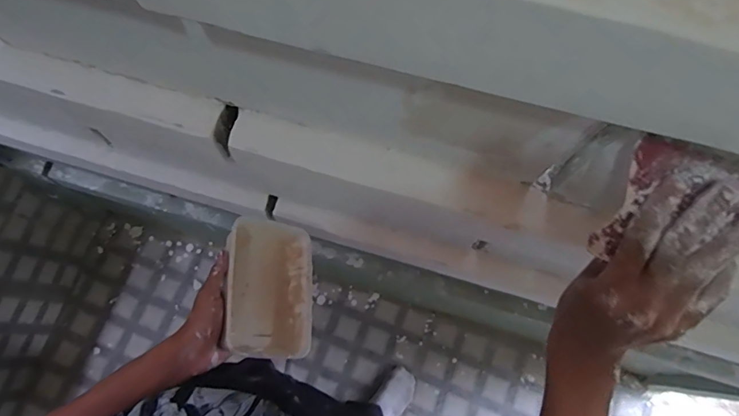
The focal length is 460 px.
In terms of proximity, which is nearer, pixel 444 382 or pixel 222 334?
pixel 222 334

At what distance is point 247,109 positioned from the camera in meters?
0.494

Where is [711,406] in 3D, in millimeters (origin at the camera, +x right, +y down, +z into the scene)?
(1074, 625, 1512)

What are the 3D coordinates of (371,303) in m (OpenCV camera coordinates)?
(0.004, 0.316, 1.535)

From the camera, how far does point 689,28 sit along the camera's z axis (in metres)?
0.199

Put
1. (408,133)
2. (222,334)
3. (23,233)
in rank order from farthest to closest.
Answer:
(23,233)
(222,334)
(408,133)

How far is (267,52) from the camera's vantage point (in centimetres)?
39.4

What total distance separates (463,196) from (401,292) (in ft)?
3.584

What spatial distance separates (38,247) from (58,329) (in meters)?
0.307

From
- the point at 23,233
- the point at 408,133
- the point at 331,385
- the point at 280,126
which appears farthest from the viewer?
the point at 331,385

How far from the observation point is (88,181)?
1049 mm

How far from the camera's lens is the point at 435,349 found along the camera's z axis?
5.070 feet

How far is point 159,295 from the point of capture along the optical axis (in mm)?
1466

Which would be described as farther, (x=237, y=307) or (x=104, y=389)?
(x=237, y=307)

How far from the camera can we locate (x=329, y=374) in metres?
1.458

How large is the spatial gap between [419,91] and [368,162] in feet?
0.405

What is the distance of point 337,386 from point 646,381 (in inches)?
38.98

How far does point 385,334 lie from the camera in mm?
1526

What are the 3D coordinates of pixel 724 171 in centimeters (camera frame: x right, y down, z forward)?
(24.1, -2.5, 32.4)

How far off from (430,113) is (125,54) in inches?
12.51

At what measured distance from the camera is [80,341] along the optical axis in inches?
54.34

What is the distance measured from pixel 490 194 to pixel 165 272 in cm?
132.0
